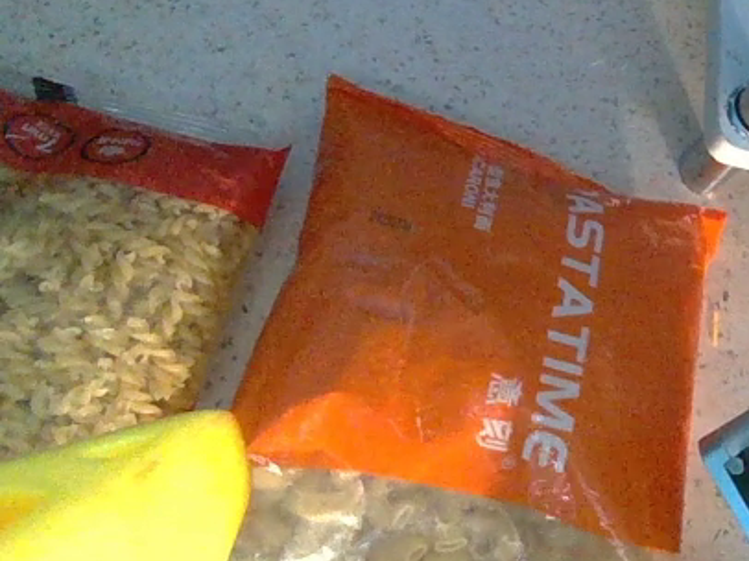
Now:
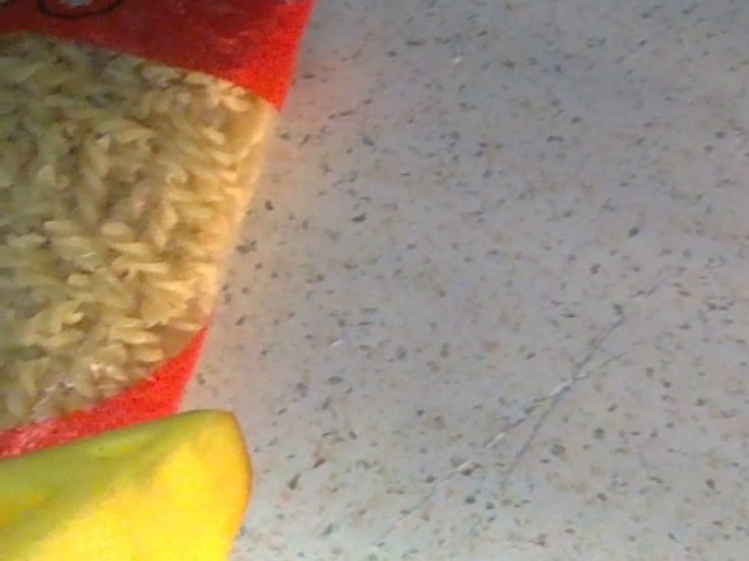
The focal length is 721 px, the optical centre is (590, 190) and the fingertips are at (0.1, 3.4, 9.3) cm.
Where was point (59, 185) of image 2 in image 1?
[96, 289]
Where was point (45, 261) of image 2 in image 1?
[80, 347]
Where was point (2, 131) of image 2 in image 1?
[52, 249]
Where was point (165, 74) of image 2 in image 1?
[178, 205]
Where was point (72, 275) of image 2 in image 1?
[101, 359]
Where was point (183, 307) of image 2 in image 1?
[181, 386]
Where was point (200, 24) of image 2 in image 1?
[204, 168]
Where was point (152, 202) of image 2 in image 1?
[164, 302]
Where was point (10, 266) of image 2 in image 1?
[53, 352]
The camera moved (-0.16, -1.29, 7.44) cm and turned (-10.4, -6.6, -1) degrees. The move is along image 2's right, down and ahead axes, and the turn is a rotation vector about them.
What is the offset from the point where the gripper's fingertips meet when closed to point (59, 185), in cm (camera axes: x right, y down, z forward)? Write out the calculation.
Same point in image 1: (96, 289)
Lens distortion: small
With the camera's turn undone = (96, 289) rotated by (10.4, 6.6, 1) degrees = (212, 148)
Disparity in x = 212 − 59 = 153 px
Pixels from centre = 212 − 590 = -378 px
Depth = (focal length × move right − pixels from centre × move ahead) ÷ disparity = (721 × (-0.16) − (-378) × 7.44) ÷ 153 = (-115.36 − (-2812.32)) ÷ 153 = 2696.96 ÷ 153 = 17.6 cm
Right of the camera = (x − centre x) × depth ÷ focal length = (59 − 590) × 17.6 ÷ 721 = -13.0 cm
Down from the camera = (y − centre y) × depth ÷ focal length = (185 − 190) × 17.6 ÷ 721 = -0.1 cm
Offset = (right, down, depth) − fingertips = (-13.0, -0.1, 17.6) − (0.1, 3.4, 9.3) = (-13.1, -3.5, 8.3) cm
Is that point where the fingertips would close? no
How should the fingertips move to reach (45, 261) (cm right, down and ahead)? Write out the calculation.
Same point in image 1: (80, 347)
Lens distortion: small
With the camera's turn undone = (80, 347) rotated by (10.4, 6.6, 1) degrees = (203, 200)
Disparity in x = 203 − 45 = 158 px
Pixels from centre = 203 − 590 = -387 px
Depth = (focal length × move right − pixels from centre × move ahead) ÷ disparity = (721 × (-0.16) − (-387) × 7.44) ÷ 158 = (-115.36 − (-2879.28)) ÷ 158 = 2763.92 ÷ 158 = 17.5 cm
Right of the camera ≈ -13.4 cm
Down from the camera ≈ 1.7 cm
Offset = (right, down, depth) − fingertips = (-13.4, 1.7, 17.5) − (0.1, 3.4, 9.3) = (-13.5, -1.7, 8.2) cm
Is that point where the fingertips would close? no
